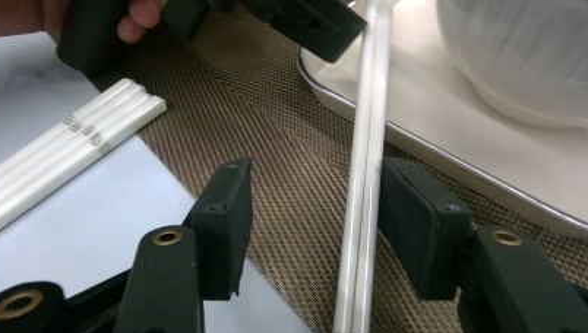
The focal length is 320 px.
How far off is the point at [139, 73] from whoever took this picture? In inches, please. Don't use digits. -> seven inches
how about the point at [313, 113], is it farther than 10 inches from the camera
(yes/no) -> no
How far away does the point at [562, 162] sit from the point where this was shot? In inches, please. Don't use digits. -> five inches
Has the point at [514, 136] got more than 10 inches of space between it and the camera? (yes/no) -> no
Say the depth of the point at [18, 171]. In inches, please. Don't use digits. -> five inches
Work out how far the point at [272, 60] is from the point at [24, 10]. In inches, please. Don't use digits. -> five inches
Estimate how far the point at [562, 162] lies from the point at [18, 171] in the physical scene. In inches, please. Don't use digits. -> nine inches
